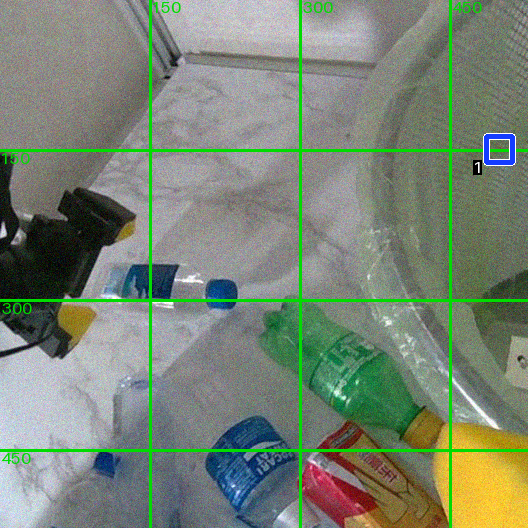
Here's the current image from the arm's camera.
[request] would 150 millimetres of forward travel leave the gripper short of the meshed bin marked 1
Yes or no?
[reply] Yes.
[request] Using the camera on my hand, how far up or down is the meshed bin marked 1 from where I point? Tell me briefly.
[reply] Approximately 19 millimetres up.
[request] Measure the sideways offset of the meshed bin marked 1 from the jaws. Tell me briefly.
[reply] Maybe 158 millimetres to the right.
